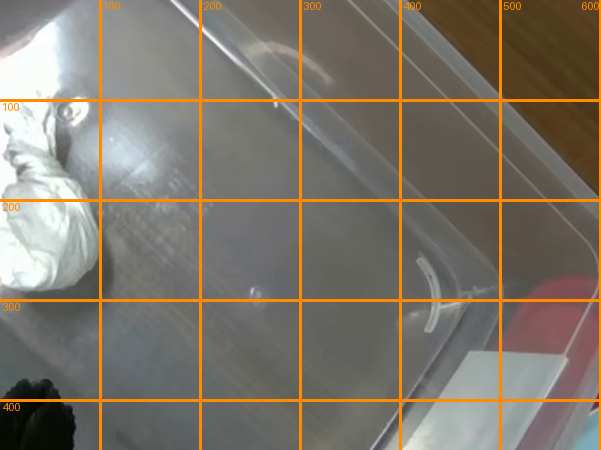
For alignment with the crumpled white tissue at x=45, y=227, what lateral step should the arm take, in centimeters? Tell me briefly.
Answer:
Roughly 10.8 centimetres to the left for the crumpled white tissue at x=45, y=227.
